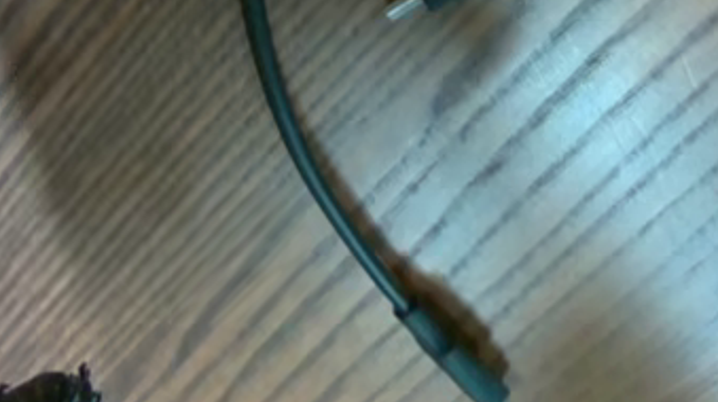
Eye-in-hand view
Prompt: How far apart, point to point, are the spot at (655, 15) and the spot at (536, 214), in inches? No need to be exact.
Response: approximately 2 in

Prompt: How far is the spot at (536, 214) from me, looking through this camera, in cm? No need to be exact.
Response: approximately 15 cm

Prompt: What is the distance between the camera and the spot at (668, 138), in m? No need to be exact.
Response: approximately 0.14 m

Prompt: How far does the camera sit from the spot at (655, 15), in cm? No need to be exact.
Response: approximately 12 cm

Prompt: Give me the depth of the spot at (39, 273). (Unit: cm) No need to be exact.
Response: approximately 15 cm

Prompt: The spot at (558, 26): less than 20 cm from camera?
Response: yes

